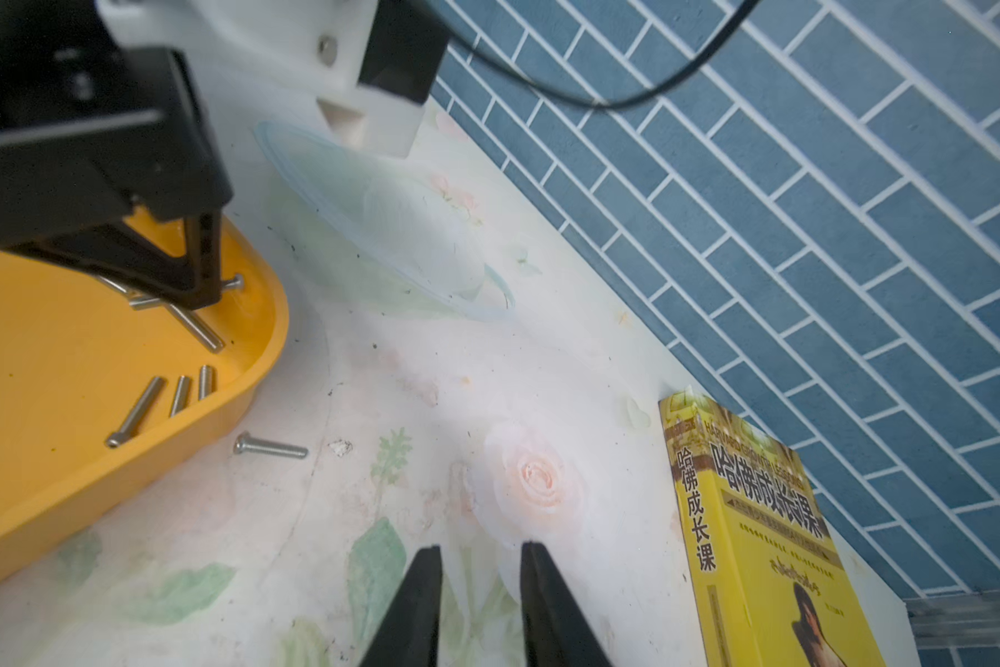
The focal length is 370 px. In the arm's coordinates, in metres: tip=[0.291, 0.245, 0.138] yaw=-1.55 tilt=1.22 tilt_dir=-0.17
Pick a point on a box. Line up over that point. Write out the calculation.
Box: at (49, 376)
Going straight down, the gripper lands at: (351, 621)
Gap right in the picture ~ -0.158 m
Gap up in the picture ~ 0.077 m
Picture right, in the arm's axes = (cos(yaw), sin(yaw)) = (cos(-1.55), sin(-1.55)) = (0.021, -1.000)
Picture up, in the arm's axes = (-sin(yaw), cos(yaw)) = (1.000, 0.021)
Move = gap right * picture right + gap up * picture up = -0.158 * (0.021, -1.000) + 0.077 * (1.000, 0.021) = (0.074, 0.160) m
Goal = tip + move = (0.291, 0.245) + (0.074, 0.160) = (0.365, 0.405) m
Distance to move = sqrt(0.074**2 + 0.160**2) = 0.176 m
Lined up to begin with (within 0.02 m)? 0.176 >= 0.02, so no
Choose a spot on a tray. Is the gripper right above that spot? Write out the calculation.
Tray: at (184, 434)
Going straight down, the gripper lands at: (351, 621)
Gap right in the picture ~ -0.087 m
Gap up in the picture ~ 0.043 m
Picture right, in the arm's axes = (cos(yaw), sin(yaw)) = (cos(-1.55), sin(-1.55)) = (0.021, -1.000)
Picture up, in the arm's axes = (-sin(yaw), cos(yaw)) = (1.000, 0.021)
Move = gap right * picture right + gap up * picture up = -0.087 * (0.021, -1.000) + 0.043 * (1.000, 0.021) = (0.041, 0.088) m
Goal = tip + move = (0.291, 0.245) + (0.041, 0.088) = (0.332, 0.333) m
Distance to move = sqrt(0.041**2 + 0.088**2) = 0.097 m
Lined up (within 0.02 m)? 0.097 >= 0.02, so no
